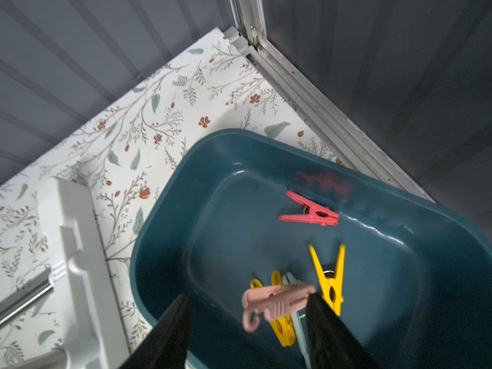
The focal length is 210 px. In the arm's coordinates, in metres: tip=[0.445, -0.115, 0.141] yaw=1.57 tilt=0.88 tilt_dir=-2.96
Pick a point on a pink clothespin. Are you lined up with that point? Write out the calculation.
Pink clothespin: pixel (272, 300)
Going straight down, the gripper lands at: (269, 298)
Error right in the picture ≈ 0.002 m
Error up in the picture ≈ -0.001 m
Picture right, in the arm's axes = (cos(yaw), sin(yaw)) = (cos(1.57), sin(1.57)) = (0.001, 1.000)
Picture up, in the arm's axes = (-sin(yaw), cos(yaw)) = (-1.000, 0.001)
Move = error right * picture right + error up * picture up = 0.002 * (0.001, 1.000) + (-0.001) * (-1.000, 0.001) = (0.001, 0.002) m
Target = tip + move = (0.445, -0.115) + (0.001, 0.002) = (0.446, -0.113) m
Length of the move = sqrt(0.001^2 + 0.002^2) = 0.002 m
Lined up (within 0.02 m)? 0.002 < 0.02, so yes
